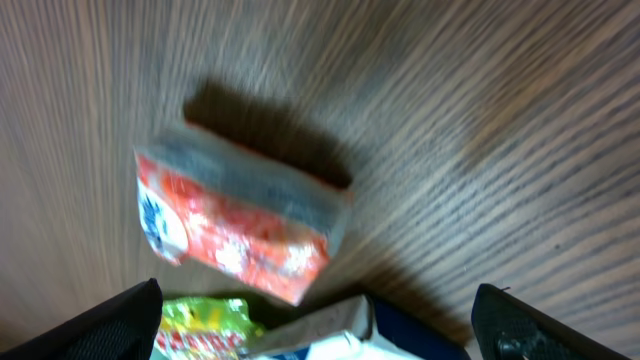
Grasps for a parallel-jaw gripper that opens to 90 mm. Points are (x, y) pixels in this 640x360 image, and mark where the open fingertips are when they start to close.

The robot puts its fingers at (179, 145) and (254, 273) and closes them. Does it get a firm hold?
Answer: No

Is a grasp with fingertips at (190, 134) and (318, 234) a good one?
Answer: No

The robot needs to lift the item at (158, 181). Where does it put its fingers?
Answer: [[151, 125], [346, 243]]

